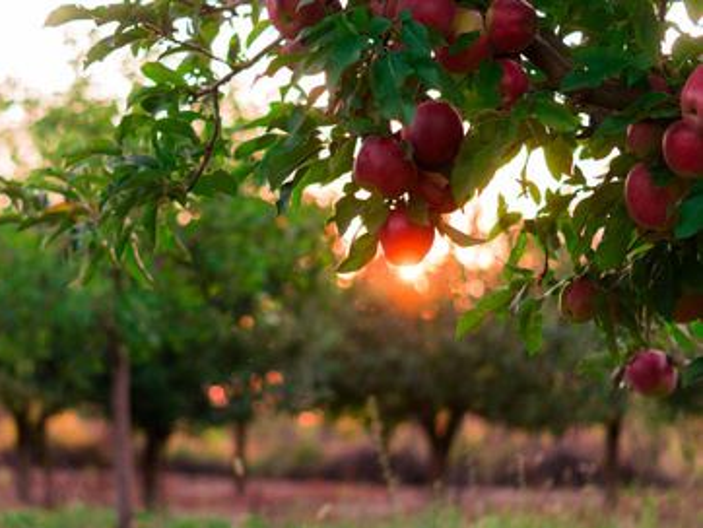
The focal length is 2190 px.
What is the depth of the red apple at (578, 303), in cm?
298.0
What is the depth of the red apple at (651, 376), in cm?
323.0
